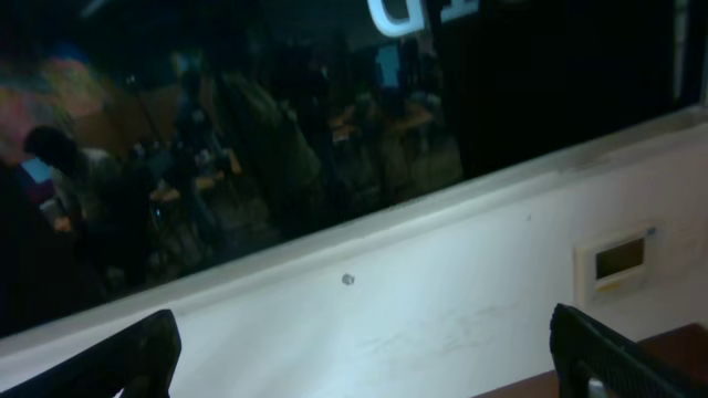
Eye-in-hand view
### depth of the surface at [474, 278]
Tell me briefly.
Estimated at 21.3 inches.

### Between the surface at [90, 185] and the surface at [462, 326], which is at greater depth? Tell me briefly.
The surface at [462, 326].

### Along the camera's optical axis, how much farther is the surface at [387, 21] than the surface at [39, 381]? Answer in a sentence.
The surface at [387, 21] is farther by 15.5 inches.

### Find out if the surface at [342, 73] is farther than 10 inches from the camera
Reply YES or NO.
YES

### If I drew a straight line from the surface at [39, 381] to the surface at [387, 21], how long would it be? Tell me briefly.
Around 18.9 inches, point to point.

